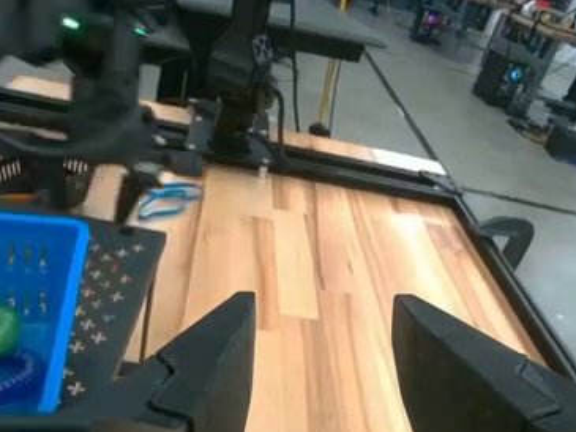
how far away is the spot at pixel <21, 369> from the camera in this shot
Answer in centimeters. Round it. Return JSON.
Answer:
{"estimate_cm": 22}
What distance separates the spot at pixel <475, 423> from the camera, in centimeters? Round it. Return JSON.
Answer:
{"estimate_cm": 7}
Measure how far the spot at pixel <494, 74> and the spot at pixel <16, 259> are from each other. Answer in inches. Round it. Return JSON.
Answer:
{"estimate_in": 212}
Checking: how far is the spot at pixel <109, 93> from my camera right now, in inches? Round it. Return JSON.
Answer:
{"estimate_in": 16}
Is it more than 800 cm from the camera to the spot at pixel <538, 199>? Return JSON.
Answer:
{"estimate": false}
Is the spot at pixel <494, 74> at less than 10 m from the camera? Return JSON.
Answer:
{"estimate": true}
